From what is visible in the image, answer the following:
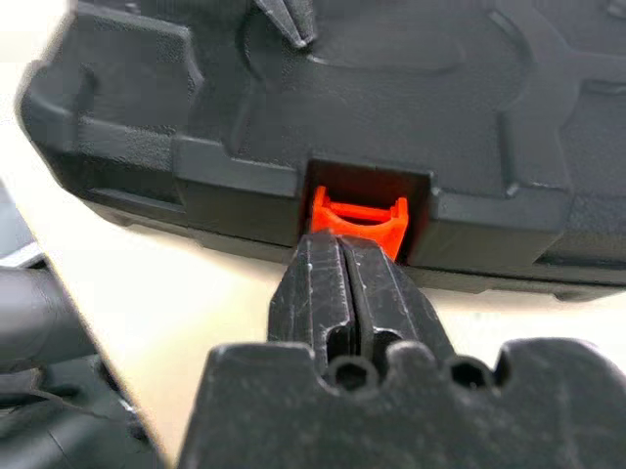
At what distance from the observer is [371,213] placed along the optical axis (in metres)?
0.10

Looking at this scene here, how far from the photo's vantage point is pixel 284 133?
0.366ft

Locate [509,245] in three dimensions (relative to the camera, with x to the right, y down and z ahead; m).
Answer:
(0.054, 0.004, 0.104)

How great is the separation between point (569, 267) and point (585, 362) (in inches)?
2.83

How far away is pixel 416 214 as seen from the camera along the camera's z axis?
0.11 metres

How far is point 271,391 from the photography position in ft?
0.15

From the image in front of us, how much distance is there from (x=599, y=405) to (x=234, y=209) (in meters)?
0.09

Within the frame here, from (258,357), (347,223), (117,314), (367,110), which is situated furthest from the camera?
(117,314)

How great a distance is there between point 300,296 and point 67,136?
0.290 feet

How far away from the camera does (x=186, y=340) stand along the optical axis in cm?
13.9

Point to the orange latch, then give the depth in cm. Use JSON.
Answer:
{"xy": [356, 214], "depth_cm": 10.1}

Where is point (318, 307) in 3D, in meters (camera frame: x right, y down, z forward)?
(0.001, 0.013, 0.064)

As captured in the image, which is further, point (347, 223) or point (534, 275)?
point (534, 275)

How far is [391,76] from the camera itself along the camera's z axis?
126mm

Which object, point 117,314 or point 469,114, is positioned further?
point 117,314

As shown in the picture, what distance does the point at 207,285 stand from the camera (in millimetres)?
147

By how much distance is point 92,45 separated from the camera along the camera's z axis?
0.403 feet

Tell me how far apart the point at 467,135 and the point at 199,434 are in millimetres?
106
